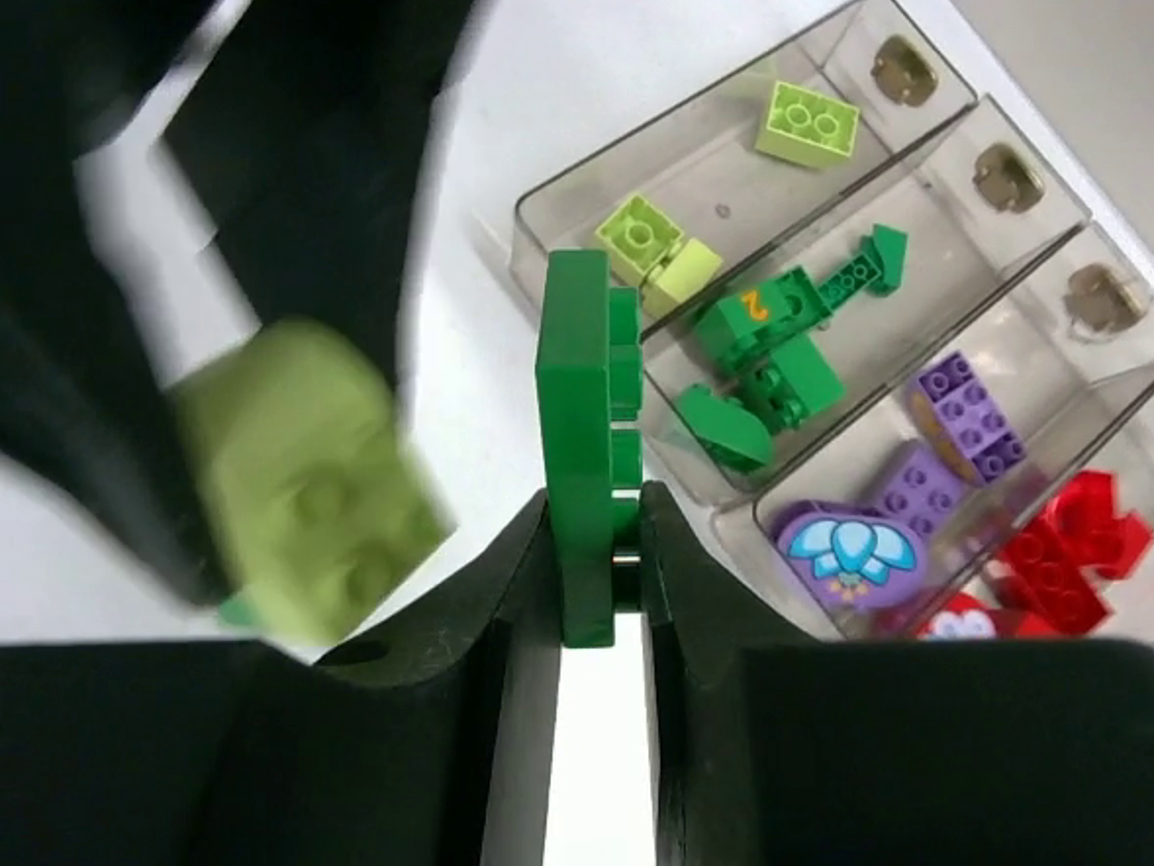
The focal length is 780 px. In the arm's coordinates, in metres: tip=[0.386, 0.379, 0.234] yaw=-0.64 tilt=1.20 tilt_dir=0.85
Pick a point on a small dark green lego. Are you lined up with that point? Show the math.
Small dark green lego: at (590, 365)
Where the gripper would land, going straight down: (603, 501)
Error right in the picture ≈ -0.011 m
Error up in the picture ≈ 0.008 m
Picture right, in the arm's axes = (cos(yaw), sin(yaw)) = (cos(-0.64), sin(-0.64)) = (0.802, -0.597)
Picture up, in the arm's axes = (-sin(yaw), cos(yaw)) = (0.597, 0.802)
Move = error right × picture right + error up × picture up = -0.011 × (0.802, -0.597) + 0.008 × (0.597, 0.802) = (-0.004, 0.013) m
Target = tip + move = (0.386, 0.379) + (-0.004, 0.013) = (0.382, 0.392) m
Length of the move = √((-0.004)² + 0.013²) = 0.014 m
Lined up (within 0.02 m)? 0.014 < 0.02, so yes
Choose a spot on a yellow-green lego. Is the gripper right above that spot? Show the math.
Yellow-green lego: at (324, 514)
Where the gripper would land, going straight down: (603, 501)
Error right in the picture ≈ -0.049 m
Error up in the picture ≈ -0.006 m
Picture right, in the arm's axes = (cos(yaw), sin(yaw)) = (cos(-0.64), sin(-0.64)) = (0.802, -0.597)
Picture up, in the arm's axes = (-sin(yaw), cos(yaw)) = (0.597, 0.802)
Move = error right × picture right + error up × picture up = -0.049 × (0.802, -0.597) + (-0.006) × (0.597, 0.802) = (-0.043, 0.024) m
Target = tip + move = (0.386, 0.379) + (-0.043, 0.024) = (0.343, 0.403) m
Length of the move = √((-0.043)² + 0.024²) = 0.049 m
Lined up (within 0.02 m)? 0.049 ≥ 0.02, so no
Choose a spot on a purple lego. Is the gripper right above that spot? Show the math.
Purple lego: at (955, 410)
Where the gripper would land, going straight down: (603, 501)
Error right in the picture ≈ 0.205 m
Error up in the picture ≈ 0.085 m
Picture right, in the arm's axes = (cos(yaw), sin(yaw)) = (cos(-0.64), sin(-0.64)) = (0.802, -0.597)
Picture up, in the arm's axes = (-sin(yaw), cos(yaw)) = (0.597, 0.802)
Move = error right × picture right + error up × picture up = 0.205 × (0.802, -0.597) + 0.085 × (0.597, 0.802) = (0.215, -0.054) m
Target = tip + move = (0.386, 0.379) + (0.215, -0.054) = (0.601, 0.325) m
Length of the move = √(0.215² + (-0.054)²) = 0.222 m
Lined up (within 0.02 m)? 0.222 ≥ 0.02, so no
